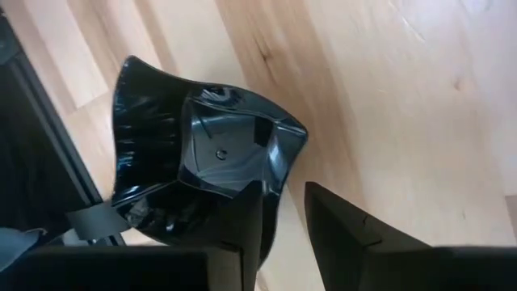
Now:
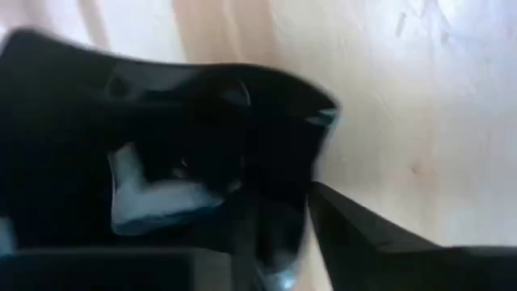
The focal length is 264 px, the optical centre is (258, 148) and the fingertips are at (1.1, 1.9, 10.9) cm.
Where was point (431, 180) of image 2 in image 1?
[477, 94]
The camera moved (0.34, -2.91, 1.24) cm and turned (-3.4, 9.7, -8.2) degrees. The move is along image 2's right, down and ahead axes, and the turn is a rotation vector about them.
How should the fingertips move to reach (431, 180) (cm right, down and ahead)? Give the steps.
Same point in image 1: (477, 94)
Lens distortion: small
Without the rotation = (477, 94) rotated by (3.4, -9.7, 8.2) degrees = (418, 110)
Shift in y = 110 - 180 = -70 px
Pixels from centre = 110 - 148 = -38 px
Depth = (focal length * move down - pixels from centre * move ahead) / shift = (264 * (-2.91) - (-38) * 1.24) / (-70) = (-768.24 - (-47.12)) / (-70) = -721.12 / (-70) = 10.3 cm
Right of the camera = (x - centre x) * depth / focal length = (431 - 258) * 10.3 / 264 = 6.7 cm
Down from the camera = (y - centre y) * depth / focal length = (180 - 148) * 10.3 / 264 = 1.2 cm
Offset = (right, down, depth) - fingertips = (6.7, 1.2, 10.3) - (1.1, 1.9, 10.9) = (5.6, -0.7, -0.6) cm
Between the fingers? no
